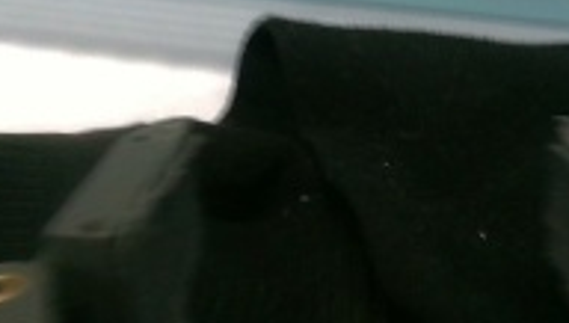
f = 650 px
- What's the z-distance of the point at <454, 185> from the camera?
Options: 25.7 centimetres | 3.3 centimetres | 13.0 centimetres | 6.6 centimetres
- 13.0 centimetres
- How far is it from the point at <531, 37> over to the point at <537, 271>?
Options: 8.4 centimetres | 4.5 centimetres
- 8.4 centimetres
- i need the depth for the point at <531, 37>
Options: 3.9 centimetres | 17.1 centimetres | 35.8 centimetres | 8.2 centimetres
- 17.1 centimetres
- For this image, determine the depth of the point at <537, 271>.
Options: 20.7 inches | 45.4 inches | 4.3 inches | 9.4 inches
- 4.3 inches
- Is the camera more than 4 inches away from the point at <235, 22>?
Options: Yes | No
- Yes
